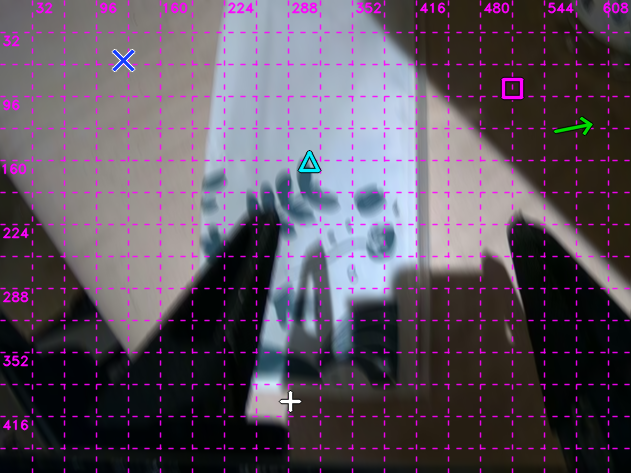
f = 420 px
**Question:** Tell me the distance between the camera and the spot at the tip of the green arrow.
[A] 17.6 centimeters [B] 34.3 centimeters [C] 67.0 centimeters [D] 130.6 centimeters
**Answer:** [A] 17.6 centimeters

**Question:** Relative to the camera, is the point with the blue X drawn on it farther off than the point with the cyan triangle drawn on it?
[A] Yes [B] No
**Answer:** [A] Yes

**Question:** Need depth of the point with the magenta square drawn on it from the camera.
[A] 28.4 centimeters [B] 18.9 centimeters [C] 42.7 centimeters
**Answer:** [B] 18.9 centimeters

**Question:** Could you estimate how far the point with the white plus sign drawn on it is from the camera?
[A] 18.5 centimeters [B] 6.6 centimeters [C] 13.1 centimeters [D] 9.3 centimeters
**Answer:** [A] 18.5 centimeters

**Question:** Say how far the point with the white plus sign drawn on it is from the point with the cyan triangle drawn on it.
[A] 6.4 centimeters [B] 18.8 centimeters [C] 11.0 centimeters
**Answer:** [C] 11.0 centimeters

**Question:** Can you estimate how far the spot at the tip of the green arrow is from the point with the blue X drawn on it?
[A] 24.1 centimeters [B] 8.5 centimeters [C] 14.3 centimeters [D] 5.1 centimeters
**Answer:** [A] 24.1 centimeters

